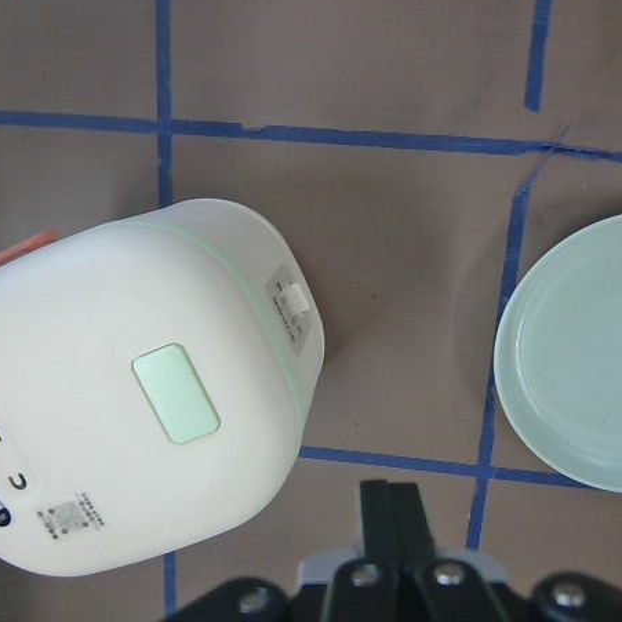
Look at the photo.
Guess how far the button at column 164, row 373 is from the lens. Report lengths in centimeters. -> 28.1 cm
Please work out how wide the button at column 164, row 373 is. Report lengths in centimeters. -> 2.5 cm
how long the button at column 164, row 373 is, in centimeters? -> 4.4 cm
